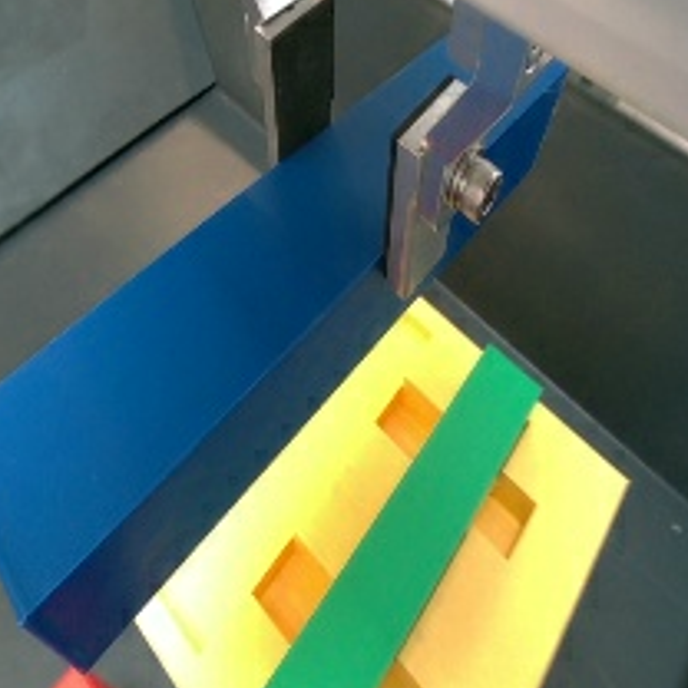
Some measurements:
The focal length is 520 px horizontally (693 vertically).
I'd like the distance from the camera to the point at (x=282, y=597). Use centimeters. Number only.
29.5

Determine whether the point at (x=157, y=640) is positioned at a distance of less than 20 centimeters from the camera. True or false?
False

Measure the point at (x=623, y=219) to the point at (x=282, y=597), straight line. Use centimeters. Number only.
26.8

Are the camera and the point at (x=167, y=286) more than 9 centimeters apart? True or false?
True

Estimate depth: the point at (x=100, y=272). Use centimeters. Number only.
41.8

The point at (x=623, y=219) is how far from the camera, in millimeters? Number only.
323

